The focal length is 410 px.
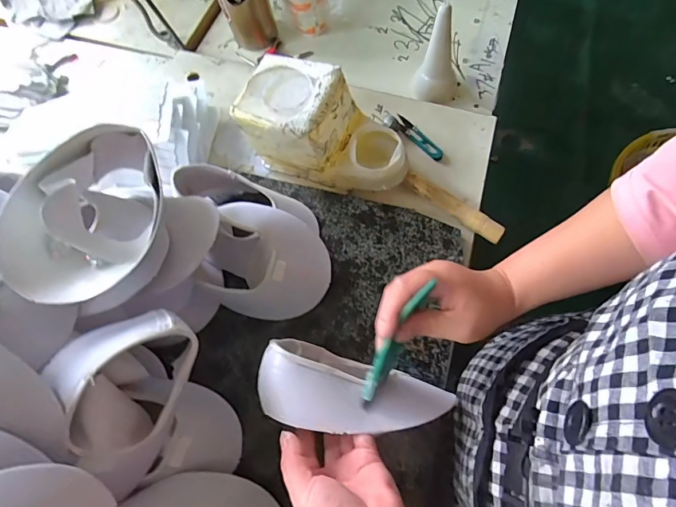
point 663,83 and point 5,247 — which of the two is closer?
point 5,247

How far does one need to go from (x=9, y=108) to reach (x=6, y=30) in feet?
0.65

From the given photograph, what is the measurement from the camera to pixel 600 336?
0.791 ft

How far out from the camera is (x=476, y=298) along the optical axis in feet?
1.08

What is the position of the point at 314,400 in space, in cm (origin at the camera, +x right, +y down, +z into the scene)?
(-1.8, 12.9, 37.5)

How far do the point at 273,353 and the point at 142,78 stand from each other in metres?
0.55

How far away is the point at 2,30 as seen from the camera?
755 millimetres

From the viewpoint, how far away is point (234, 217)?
1.559 feet

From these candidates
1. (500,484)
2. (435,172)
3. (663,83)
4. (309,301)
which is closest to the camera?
(500,484)

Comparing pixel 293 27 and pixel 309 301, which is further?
pixel 293 27

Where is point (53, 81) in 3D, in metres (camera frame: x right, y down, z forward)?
(-0.451, -0.277, 0.683)

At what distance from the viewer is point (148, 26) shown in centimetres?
72.1

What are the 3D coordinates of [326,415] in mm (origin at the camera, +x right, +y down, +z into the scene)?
(-8, 141, 372)

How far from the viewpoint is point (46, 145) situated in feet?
1.99

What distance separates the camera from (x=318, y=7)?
0.66m

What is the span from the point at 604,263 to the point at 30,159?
713 mm

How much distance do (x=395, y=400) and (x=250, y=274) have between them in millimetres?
239

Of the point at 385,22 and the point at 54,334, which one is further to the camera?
the point at 385,22

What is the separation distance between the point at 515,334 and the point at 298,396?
8.67 inches

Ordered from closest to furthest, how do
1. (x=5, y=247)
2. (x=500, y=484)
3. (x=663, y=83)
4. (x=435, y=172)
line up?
1. (x=500, y=484)
2. (x=5, y=247)
3. (x=435, y=172)
4. (x=663, y=83)

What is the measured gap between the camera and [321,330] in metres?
0.50

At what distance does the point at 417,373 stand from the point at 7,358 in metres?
0.37

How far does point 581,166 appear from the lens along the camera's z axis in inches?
53.45
